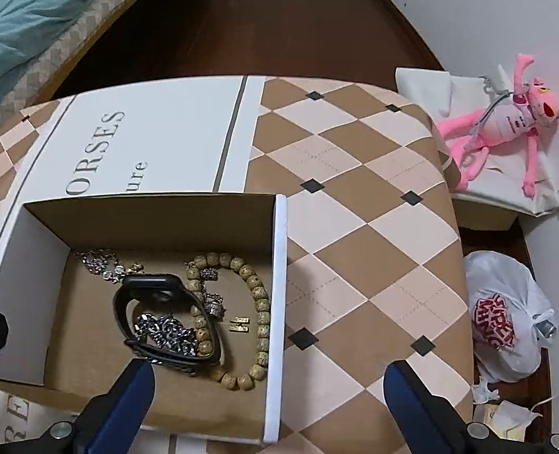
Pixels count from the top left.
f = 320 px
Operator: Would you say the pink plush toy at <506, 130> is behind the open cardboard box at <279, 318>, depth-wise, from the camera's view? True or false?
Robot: True.
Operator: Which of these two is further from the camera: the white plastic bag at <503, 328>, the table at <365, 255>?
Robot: The white plastic bag.
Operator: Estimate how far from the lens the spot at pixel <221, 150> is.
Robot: Approximately 11 inches.
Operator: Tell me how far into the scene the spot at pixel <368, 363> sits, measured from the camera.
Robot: Approximately 7 inches.
